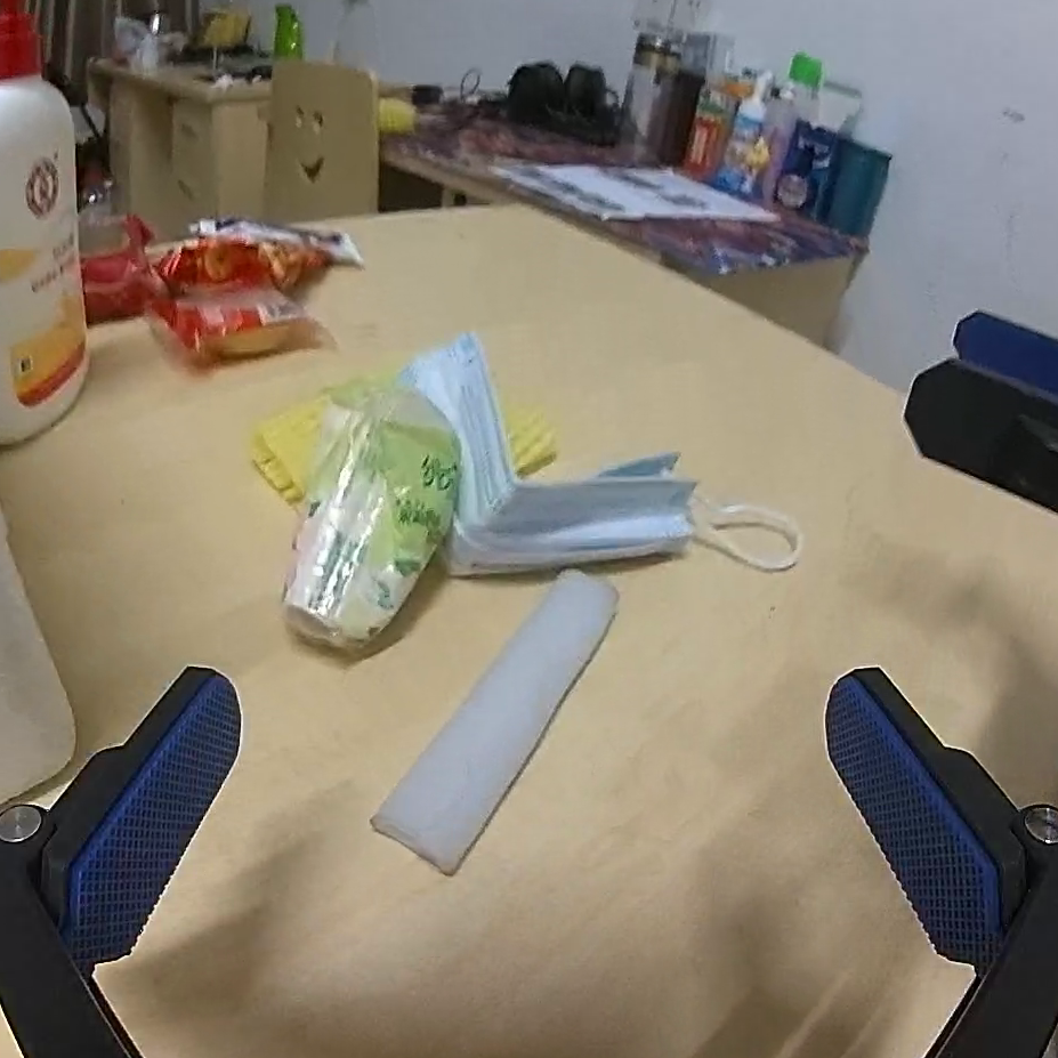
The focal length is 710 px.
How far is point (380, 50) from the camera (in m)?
1.676
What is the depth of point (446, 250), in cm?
50.1
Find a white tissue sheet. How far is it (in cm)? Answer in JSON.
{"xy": [453, 789], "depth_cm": 15.5}
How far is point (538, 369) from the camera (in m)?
0.363
